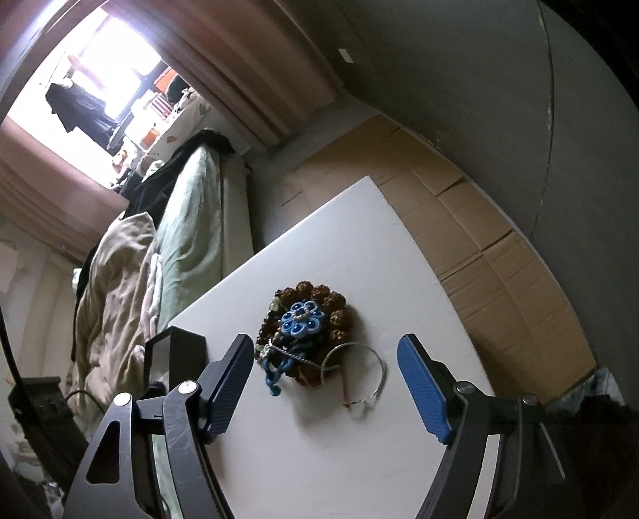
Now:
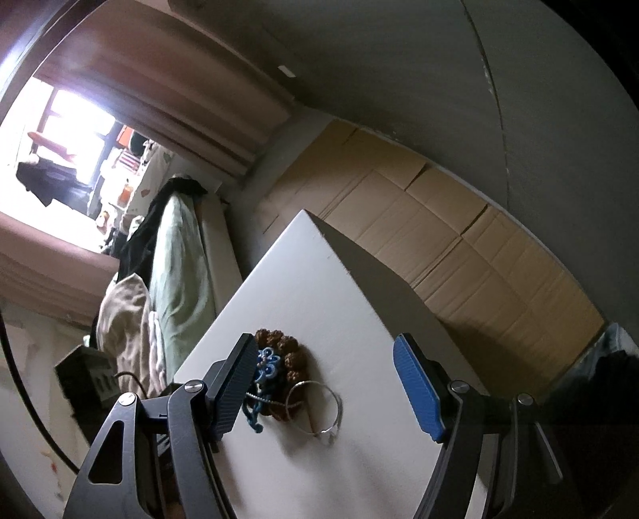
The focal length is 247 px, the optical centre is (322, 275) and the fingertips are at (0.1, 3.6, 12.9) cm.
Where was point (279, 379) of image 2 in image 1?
[319, 337]
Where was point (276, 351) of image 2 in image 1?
[320, 306]
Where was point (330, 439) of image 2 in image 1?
[364, 411]
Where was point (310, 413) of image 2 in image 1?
[345, 380]
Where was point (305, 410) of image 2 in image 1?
[339, 376]
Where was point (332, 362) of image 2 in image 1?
[383, 327]
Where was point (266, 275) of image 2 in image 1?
[314, 231]
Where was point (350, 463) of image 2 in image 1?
[382, 440]
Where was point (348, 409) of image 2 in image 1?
[392, 379]
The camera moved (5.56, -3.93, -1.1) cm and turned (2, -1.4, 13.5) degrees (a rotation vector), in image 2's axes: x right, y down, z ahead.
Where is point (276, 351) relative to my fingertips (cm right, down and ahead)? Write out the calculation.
Match in image 1: (320, 306)
Lens distortion: small
Corrected for the turn = (320, 306) rotated by (-2, 1.4, -13.5) degrees = (334, 314)
Parallax in x = 334 − 276 = 58 px
Pixels from centre = 334 − 322 = 12 px
Depth = (focal length × move right − pixels from centre × move ahead) ÷ parallax = (247 × 5.56 − 12 × (-1.1)) ÷ 58 = (1373.32 − (-13.2)) ÷ 58 = 1386.52 ÷ 58 = 23.9 cm
Right of the camera ≈ -4.7 cm
Down from the camera ≈ 7.7 cm
From the fingertips = (right, down, depth) − fingertips = (-4.7, 7.7, 23.9) − (0.1, 3.6, 12.9) = (-4.8, 4.1, 11.0) cm
Would closing now pinch that exact spot? no
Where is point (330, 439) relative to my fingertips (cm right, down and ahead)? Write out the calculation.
Match in image 1: (364, 411)
Lens distortion: too large to triangulate
Depth ≈ 18.0 cm
Right of the camera ≈ 0.6 cm
Down from the camera ≈ 14.3 cm
From the fingertips = (right, down, depth) − fingertips = (0.6, 14.3, 18.0) − (0.1, 3.6, 12.9) = (0.5, 10.7, 5.1) cm
Would closing now pinch that exact spot? no
